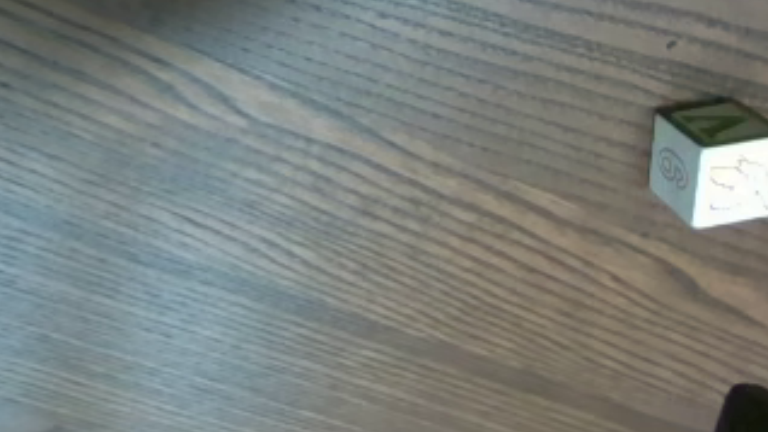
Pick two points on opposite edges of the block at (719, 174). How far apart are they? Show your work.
True span ≈ 4.3 cm
Opposite edges: (719, 100), (719, 223)
Apparent span = 223 - 100 = 123 px
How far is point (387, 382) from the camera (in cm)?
31.3
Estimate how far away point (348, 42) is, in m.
0.247
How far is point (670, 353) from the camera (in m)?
0.324
